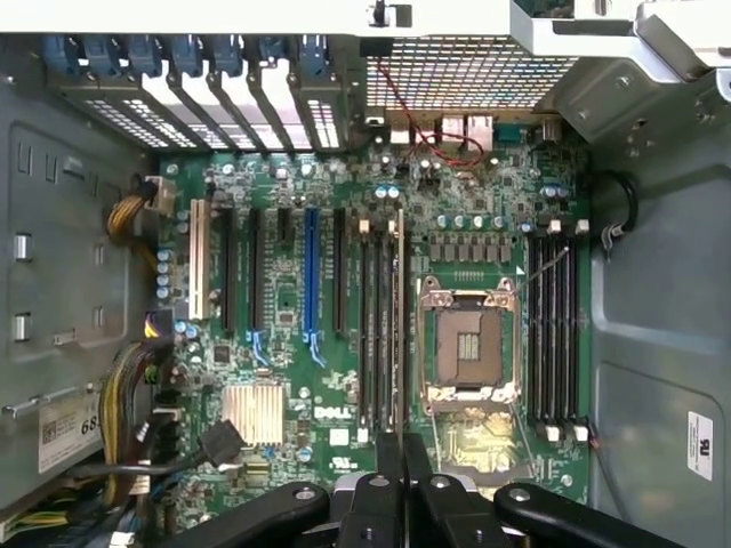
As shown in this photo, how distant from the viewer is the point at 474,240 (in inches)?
13.12

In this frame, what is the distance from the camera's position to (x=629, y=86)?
8.59 inches

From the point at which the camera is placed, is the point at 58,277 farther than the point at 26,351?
Yes

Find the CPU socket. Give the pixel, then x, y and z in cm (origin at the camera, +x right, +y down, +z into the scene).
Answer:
(467,348), at (7.6, 5.1, 33.2)

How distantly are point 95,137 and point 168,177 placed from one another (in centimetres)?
6.9

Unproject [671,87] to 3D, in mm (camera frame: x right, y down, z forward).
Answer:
(139, -87, 201)

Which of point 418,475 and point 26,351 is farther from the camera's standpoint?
point 26,351

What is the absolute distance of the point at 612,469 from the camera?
0.303 metres

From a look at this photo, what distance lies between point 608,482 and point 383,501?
287 mm

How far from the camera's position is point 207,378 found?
330 mm

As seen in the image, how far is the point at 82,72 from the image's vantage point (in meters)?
0.223

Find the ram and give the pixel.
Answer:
(399, 309)

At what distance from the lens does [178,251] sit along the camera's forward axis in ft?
1.091

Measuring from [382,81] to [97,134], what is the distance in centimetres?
17.4

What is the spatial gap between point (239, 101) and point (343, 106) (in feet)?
0.188

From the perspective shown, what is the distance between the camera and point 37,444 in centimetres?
22.5

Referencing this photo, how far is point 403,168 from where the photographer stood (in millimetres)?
317

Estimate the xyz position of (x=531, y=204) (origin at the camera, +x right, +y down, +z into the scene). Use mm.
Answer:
(125, -56, 334)

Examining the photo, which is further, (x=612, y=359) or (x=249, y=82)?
(x=612, y=359)
